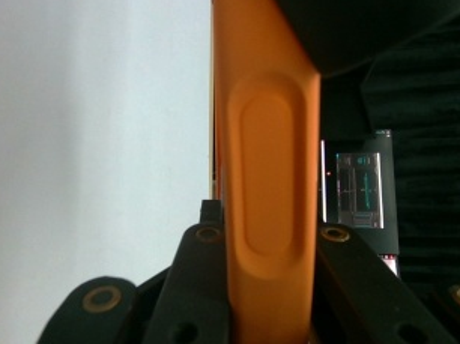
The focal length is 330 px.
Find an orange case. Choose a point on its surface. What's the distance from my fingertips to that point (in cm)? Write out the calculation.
Where the fingertips would meet: at (252, 182), depth ≈ 11.2 cm
Orange case: at (268, 77), depth ≈ 4.2 cm
Forward = object depth - fingertip depth = 4.2 - 11.2 = -7.0 cm
Right of the fingertips ≈ -0.3 cm
Down from the fingertips ≈ -1.8 cm
Straight-line distance = √(forward² + right² + down²) = √((-7.0)² + (-0.3)² + (-1.8)²) = 7.2 cm
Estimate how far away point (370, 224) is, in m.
1.557
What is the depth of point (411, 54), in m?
2.019
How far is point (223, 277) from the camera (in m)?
0.062
